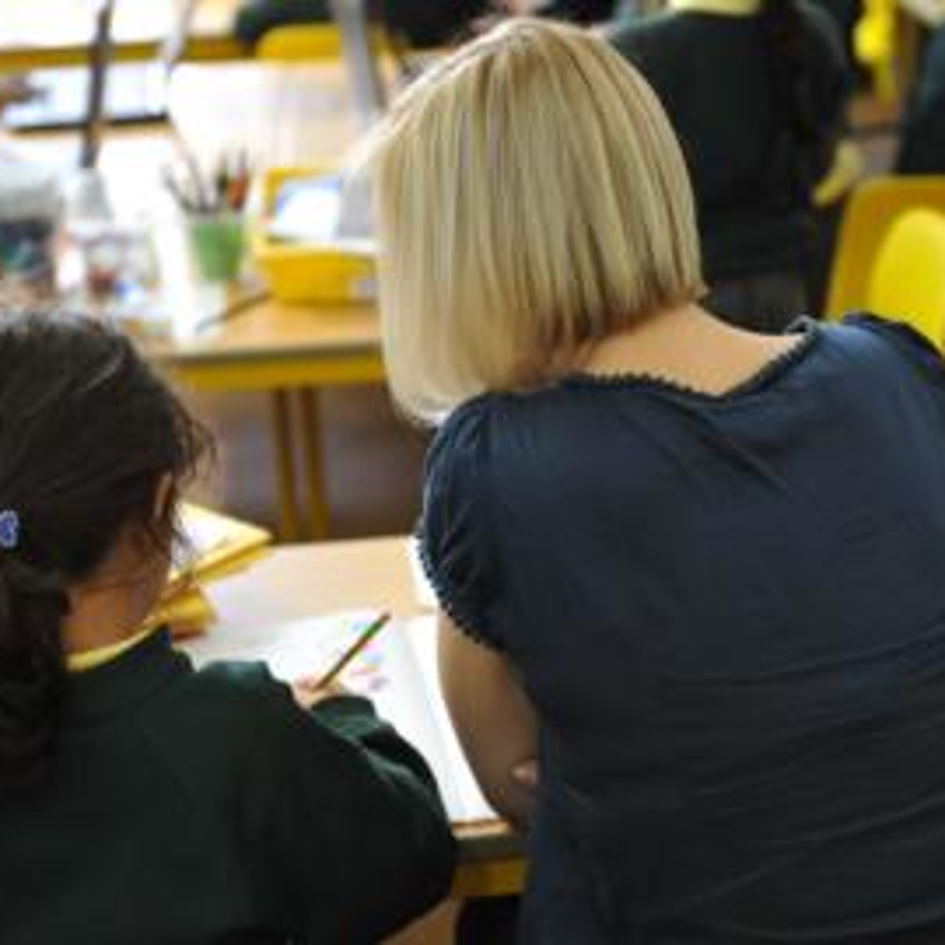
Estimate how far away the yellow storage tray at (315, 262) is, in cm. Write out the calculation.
Opposite edges: (312, 166), (312, 305)
Actual span ≈ 21.1 cm
Apparent span = 305 - 166 = 139 px
Focal length ≈ 2030 px
Depth = focal length × actual span / apparent span = 2030 × 21.1 / 139 = 308.2 cm
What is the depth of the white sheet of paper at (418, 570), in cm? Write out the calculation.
Opposite edges: (409, 538), (431, 609)
Actual span ≈ 7.4 cm
Apparent span = √((431 - 409)² + (609 - 538)²) = 74 px
Depth = focal length × actual span / apparent span = 2030 × 7.4 / 74 = 203.0 cm
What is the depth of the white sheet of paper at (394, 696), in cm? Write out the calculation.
Opposite edges: (203, 639), (496, 818)
Actual span ≈ 31.5 cm
Apparent span = √((496 - 203)² + (818 - 639)²) = 343 px
Depth = focal length × actual span / apparent span = 2030 × 31.5 / 343 = 186.4 cm
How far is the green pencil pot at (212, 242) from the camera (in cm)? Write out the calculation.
Opposite edges: (215, 212), (215, 282)
Actual span ≈ 10.9 cm
Apparent span = 282 - 212 = 70 px
Depth = focal length × actual span / apparent span = 2030 × 10.9 / 70 = 316.1 cm
